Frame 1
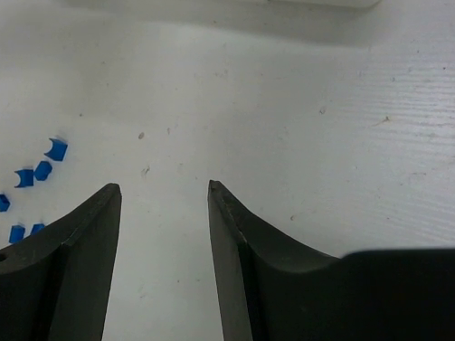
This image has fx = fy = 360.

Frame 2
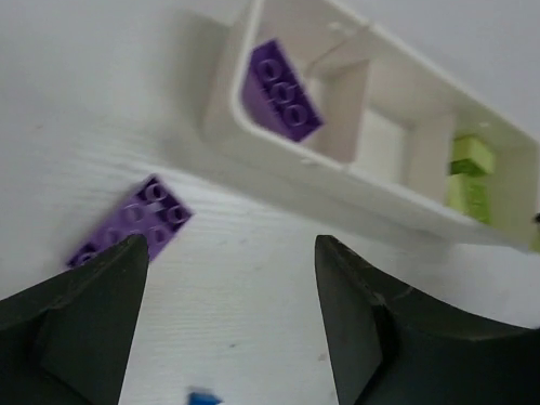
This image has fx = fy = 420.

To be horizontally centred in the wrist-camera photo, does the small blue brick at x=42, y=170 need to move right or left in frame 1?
right
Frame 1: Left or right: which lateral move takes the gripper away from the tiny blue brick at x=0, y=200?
right
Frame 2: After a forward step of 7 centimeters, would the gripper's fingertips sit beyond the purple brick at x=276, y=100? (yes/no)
no
